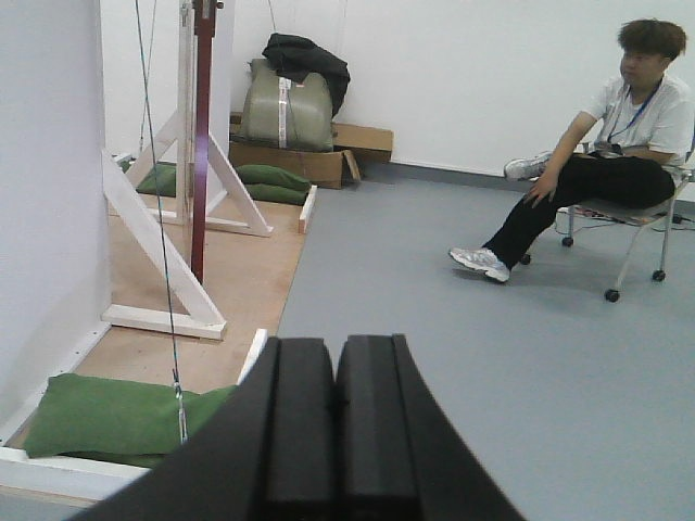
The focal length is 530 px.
1. In three-dimensional space, how far apart are the surface at (299, 166) and the surface at (529, 211)?
Around 1.62 m, point to point.
2. In three-dimensional space, how far apart are the surface at (99, 372) and the surface at (291, 250)?
Around 1.17 m, point to point.
3. In three-dimensional space, how far apart are the surface at (310, 79) and the surface at (527, 331)?
Around 2.28 m, point to point.
4. Who is nearer to the camera, the surface at (527, 331) or the surface at (566, 240)?
The nearer one is the surface at (527, 331).
5. Checking: how far is the surface at (99, 372) from my camera right now?
Looks like 1.52 m.
6. Guess how far the surface at (291, 250) is from the lens.
Approximately 2.54 m.
7. How much distance separates the camera from the surface at (299, 166)?
About 3.57 m from the camera.
